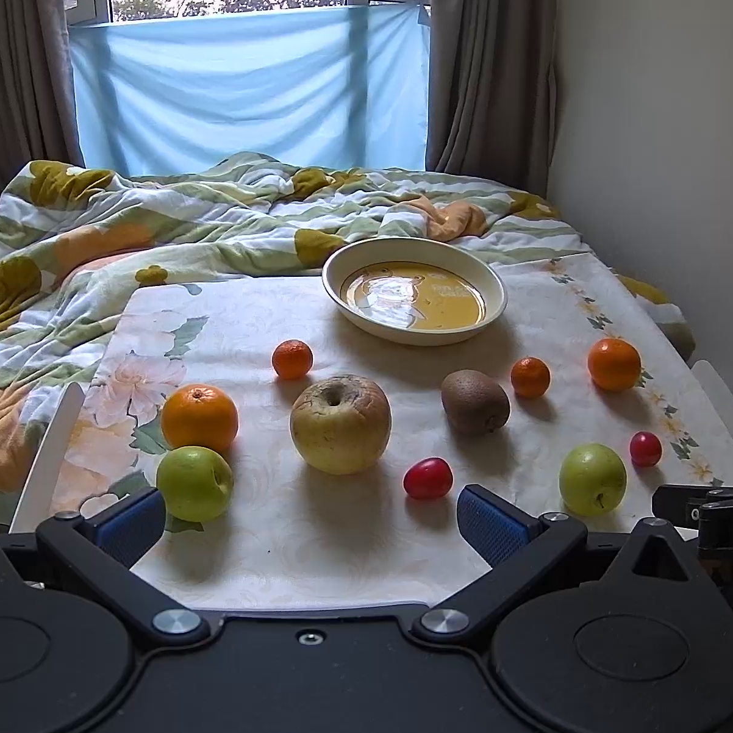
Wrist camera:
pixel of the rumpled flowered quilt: (67, 254)
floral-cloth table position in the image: (360, 547)
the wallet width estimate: No wallet in this image
